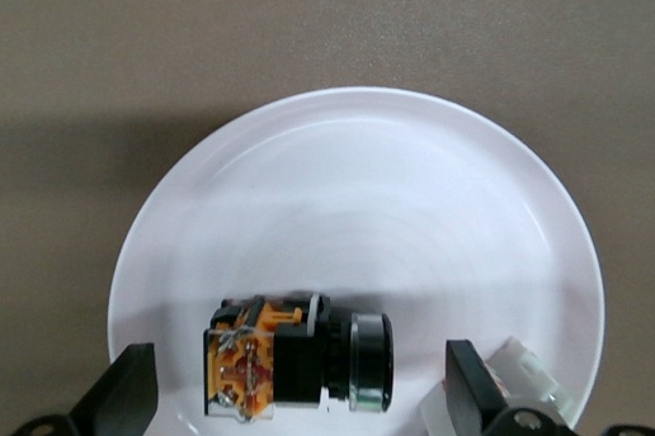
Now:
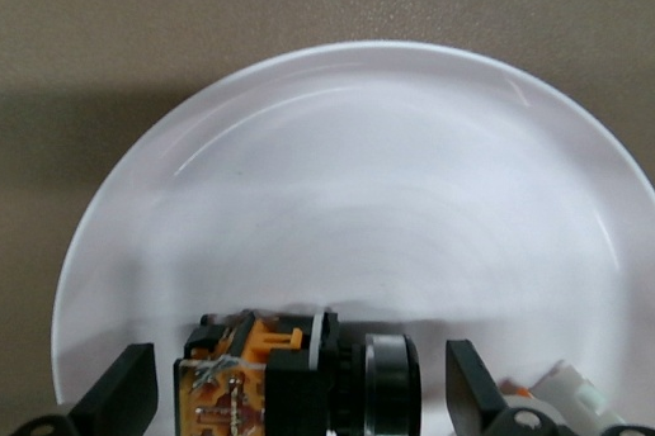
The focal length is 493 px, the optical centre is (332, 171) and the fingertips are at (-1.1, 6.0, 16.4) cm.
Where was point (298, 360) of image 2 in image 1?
[298, 331]
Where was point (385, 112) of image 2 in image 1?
[367, 139]
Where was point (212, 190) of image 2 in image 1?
[232, 200]
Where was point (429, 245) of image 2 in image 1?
[402, 242]
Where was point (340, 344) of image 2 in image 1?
[331, 319]
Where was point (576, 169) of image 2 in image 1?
[517, 184]
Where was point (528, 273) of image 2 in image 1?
[481, 265]
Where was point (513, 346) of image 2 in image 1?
[471, 324]
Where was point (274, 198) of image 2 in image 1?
[280, 206]
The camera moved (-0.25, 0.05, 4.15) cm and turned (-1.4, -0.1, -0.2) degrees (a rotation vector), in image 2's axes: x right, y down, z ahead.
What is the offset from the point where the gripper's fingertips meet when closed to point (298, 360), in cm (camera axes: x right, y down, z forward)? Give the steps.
Same point in image 1: (298, 331)
Lens distortion: small
With the camera's turn undone = (298, 331) rotated by (1.4, 0.1, 0.2) degrees = (299, 318)
Parallax in y = 318 - 360 = -42 px
Pixels from centre = 318 - 171 = 147 px
Depth = (focal length * move down - pixels from centre * move ahead) / parallax = (493 * 0.05 - 147 * 4.15) / (-42) = (24.65 - 610.05) / (-42) = -585.4 / (-42) = 13.9 cm
Right of the camera = (x - centre x) * depth / focal length = (298 - 332) * 13.9 / 493 = -1.0 cm
Down from the camera = (y - centre y) * depth / focal length = (360 - 171) * 13.9 / 493 = 5.3 cm
From the fingertips = (right, down, depth) - fingertips = (-1.0, 5.3, 13.9) - (-1.1, 6.0, 16.4) = (0.1, -0.7, -2.5) cm
Would closing now pinch that exact spot? yes
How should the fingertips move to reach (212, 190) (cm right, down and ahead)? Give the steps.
Same point in image 1: (232, 200)
Lens distortion: small
With the camera's turn undone = (232, 200) rotated by (1.4, 0.1, 0.2) degrees = (233, 188)
Parallax in x = 233 - 212 = 21 px
Pixels from centre = 233 - 332 = -99 px
Depth = (focal length * move right - pixels from centre * move ahead) / parallax = (493 * (-0.25) - (-99) * 4.15) / 21 = (-123.25 - (-410.85)) / 21 = 287.6 / 21 = 13.7 cm
Right of the camera = (x - centre x) * depth / focal length = (212 - 332) * 13.7 / 493 = -3.3 cm
Down from the camera = (y - centre y) * depth / focal length = (190 - 171) * 13.7 / 493 = 0.5 cm
From the fingertips = (right, down, depth) - fingertips = (-3.3, 0.5, 13.7) - (-1.1, 6.0, 16.4) = (-2.2, -5.5, -2.7) cm
Would closing now pinch that exact spot? no
